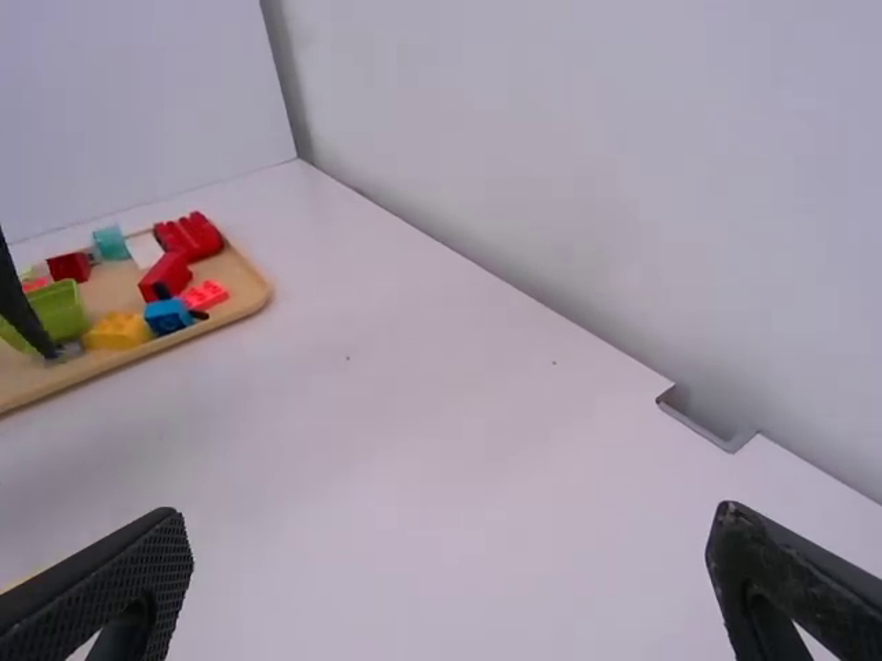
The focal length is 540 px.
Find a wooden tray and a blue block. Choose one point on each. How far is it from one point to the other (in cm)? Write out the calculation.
Wooden tray: at (29, 379), depth: about 47.3 cm
Blue block: at (170, 316), depth: about 48.8 cm
Difference in the image plane: about 13.1 cm
Depth difference = 48.8 - 47.3 = 1.5 cm
Straight-line distance = sqrt(difference in the image plane^2 + depth difference^2) = sqrt(13.1^2 + 1.5^2) = 13.2 cm
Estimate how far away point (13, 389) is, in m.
0.462
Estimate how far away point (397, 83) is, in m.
0.611
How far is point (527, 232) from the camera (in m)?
0.528
